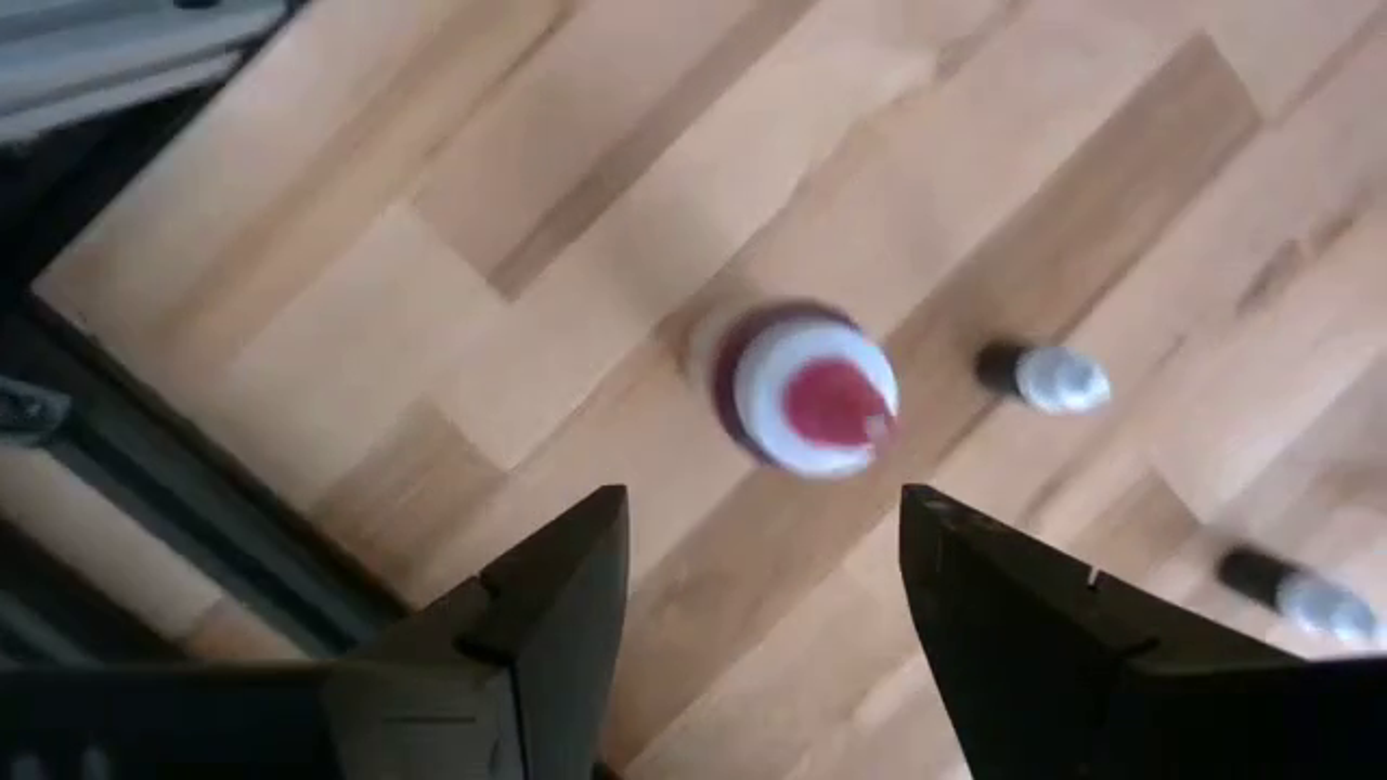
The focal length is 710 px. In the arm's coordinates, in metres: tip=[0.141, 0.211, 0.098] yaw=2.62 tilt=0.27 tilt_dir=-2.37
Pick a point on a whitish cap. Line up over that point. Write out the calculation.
Whitish cap: pixel (807, 391)
Going straight down, the gripper lands at: (709, 418)
Offset right in the image ≈ 0.008 m
Offset up in the image ≈ 0.018 m
Image right, in the arm's axes = (cos(yaw), sin(yaw)) = (cos(2.62), sin(2.62)) = (-0.867, 0.498)
Image up, in the arm's axes = (-sin(yaw), cos(yaw)) = (-0.498, -0.867)
Move = offset right × image right + offset up × image up = 0.008 × (-0.867, 0.498) + 0.018 × (-0.498, -0.867) = (-0.016, -0.012) m
Goal = tip + move = (0.141, 0.211) + (-0.016, -0.012) = (0.125, 0.199) m
Distance to move = √((-0.016)² + (-0.012)²) = 0.02000 m
Lined up before moving (within 0.02 m)? 0.02000 ≥ 0.02, so no
